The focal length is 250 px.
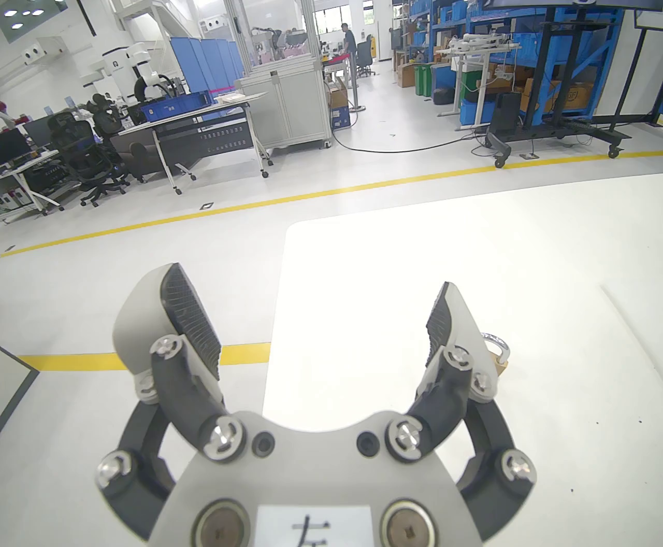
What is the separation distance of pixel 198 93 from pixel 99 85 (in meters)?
2.082

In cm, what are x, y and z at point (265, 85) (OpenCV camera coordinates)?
(-61.5, -203.7, 259.3)

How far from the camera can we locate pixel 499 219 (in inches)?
16.98

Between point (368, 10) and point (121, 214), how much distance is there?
6805mm

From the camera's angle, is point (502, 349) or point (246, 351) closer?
point (502, 349)

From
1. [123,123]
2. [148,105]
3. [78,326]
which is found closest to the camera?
[78,326]

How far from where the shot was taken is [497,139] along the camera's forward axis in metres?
1.901

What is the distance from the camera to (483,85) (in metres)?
2.255

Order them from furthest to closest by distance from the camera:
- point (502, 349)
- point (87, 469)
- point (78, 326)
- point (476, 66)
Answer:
point (476, 66), point (78, 326), point (87, 469), point (502, 349)

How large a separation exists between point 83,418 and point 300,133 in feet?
10.291

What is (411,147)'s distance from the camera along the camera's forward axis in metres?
2.515

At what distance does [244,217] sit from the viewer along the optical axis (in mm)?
2094

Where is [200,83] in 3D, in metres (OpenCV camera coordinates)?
(-2.590, -4.008, 4.985)

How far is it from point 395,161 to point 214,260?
1.868 m

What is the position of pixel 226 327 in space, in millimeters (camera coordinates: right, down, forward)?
(-508, 286, 1299)

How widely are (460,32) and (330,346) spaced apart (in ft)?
15.004

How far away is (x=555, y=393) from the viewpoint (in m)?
0.235

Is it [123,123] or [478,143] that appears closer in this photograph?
[478,143]

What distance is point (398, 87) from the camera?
4527mm

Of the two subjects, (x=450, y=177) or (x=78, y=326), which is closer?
(x=78, y=326)

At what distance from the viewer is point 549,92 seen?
6.359 ft

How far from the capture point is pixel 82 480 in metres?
0.869

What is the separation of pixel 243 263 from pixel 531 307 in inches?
62.15
